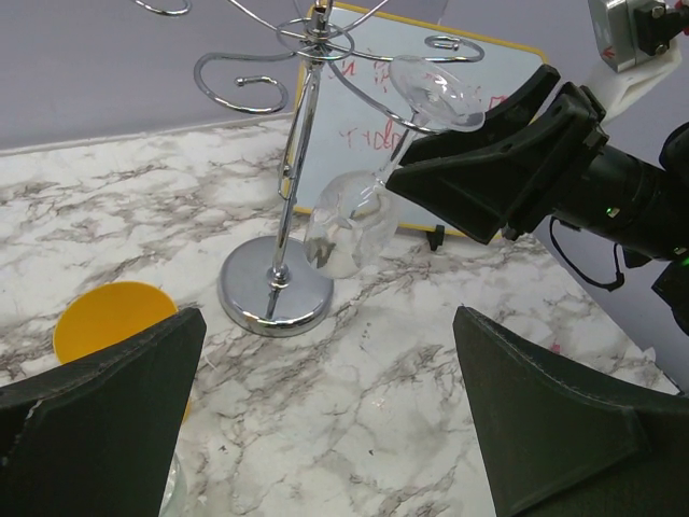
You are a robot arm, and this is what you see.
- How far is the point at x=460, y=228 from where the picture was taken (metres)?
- ~0.30 metres
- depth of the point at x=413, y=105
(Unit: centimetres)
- ~25 centimetres
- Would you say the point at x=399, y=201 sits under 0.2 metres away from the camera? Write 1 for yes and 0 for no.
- 0
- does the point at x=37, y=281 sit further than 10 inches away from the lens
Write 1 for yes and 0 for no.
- 1
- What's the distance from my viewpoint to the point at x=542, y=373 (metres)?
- ~0.09 metres
